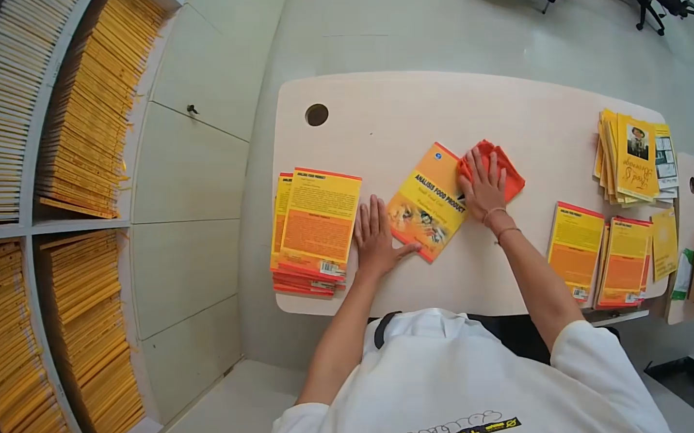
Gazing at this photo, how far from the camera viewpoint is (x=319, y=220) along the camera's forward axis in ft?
2.157

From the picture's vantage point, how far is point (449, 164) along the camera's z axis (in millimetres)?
644

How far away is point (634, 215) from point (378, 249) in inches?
29.45

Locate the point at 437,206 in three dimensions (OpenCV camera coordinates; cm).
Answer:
(20.3, -2.4, 65.2)

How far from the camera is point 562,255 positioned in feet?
1.913

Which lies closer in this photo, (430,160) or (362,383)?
(362,383)

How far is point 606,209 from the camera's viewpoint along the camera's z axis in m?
0.602

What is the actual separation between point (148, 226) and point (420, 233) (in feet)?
3.584

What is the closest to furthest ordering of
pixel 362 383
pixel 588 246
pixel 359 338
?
1. pixel 362 383
2. pixel 359 338
3. pixel 588 246

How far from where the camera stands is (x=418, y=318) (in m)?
0.565

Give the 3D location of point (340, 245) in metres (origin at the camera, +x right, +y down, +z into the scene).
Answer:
(-0.015, 0.064, 0.652)

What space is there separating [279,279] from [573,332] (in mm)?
630

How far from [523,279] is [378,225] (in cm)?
33.4

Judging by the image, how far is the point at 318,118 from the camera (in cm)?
70.6

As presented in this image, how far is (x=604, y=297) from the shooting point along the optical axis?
0.547m

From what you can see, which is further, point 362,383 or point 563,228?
point 563,228

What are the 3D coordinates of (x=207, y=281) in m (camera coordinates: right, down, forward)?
(-0.730, 0.323, 1.399)

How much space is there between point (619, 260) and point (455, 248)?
1.542 ft

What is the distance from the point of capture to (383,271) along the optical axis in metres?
0.594

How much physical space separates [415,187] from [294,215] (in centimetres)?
28.3

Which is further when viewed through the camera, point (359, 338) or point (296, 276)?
point (296, 276)

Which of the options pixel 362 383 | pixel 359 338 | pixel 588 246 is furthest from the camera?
pixel 588 246

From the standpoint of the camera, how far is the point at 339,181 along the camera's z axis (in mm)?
648
